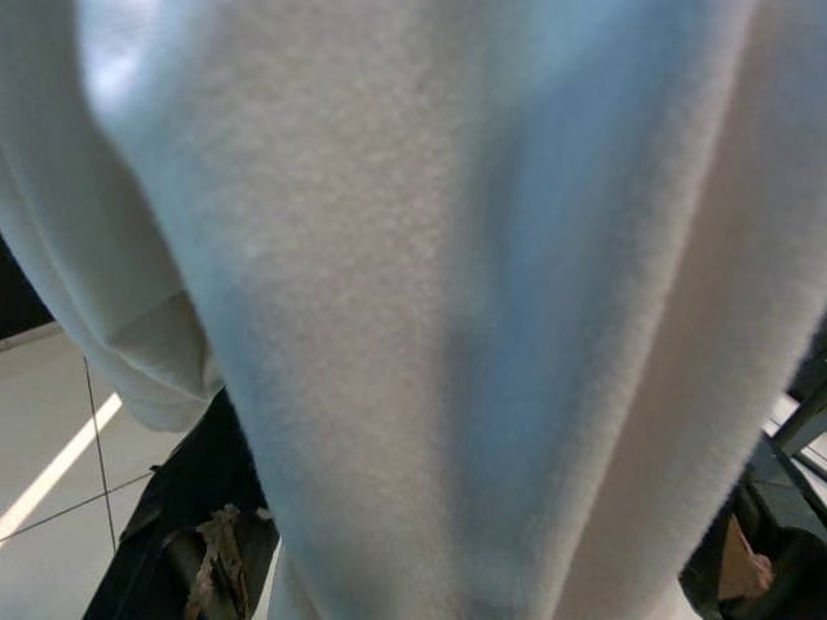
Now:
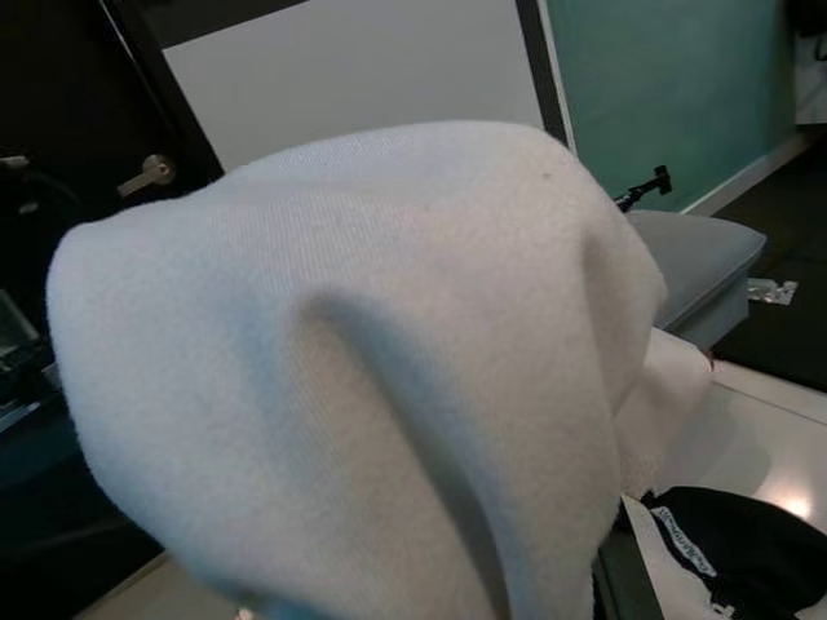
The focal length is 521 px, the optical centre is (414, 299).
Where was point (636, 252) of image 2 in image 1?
moved
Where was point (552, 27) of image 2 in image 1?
out of view
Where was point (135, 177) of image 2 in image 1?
out of view
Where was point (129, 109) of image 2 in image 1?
out of view
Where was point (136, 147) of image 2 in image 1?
out of view
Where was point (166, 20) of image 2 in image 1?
out of view
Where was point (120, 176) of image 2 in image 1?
out of view
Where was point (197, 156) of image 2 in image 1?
out of view
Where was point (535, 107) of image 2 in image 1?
out of view
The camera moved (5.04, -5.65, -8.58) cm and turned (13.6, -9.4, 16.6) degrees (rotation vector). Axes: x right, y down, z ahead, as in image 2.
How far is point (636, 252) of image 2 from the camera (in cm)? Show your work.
Same point in image 1: it moved, so can't triangulate
Estimated depth ≈ 8.1 cm
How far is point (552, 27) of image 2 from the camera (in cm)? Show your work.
Same point in image 1: out of view, so can't triangulate
Estimated depth ≈ 122.4 cm
